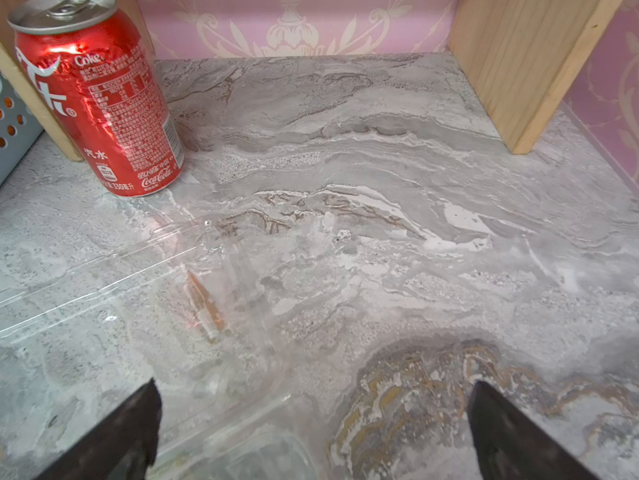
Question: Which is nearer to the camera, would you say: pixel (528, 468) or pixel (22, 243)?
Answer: pixel (528, 468)

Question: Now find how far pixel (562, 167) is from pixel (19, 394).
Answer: 39.5 centimetres

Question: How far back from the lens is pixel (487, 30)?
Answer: 30.1 centimetres

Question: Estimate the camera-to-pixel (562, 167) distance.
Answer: 26.5 centimetres

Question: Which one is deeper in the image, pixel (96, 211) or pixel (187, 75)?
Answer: pixel (187, 75)

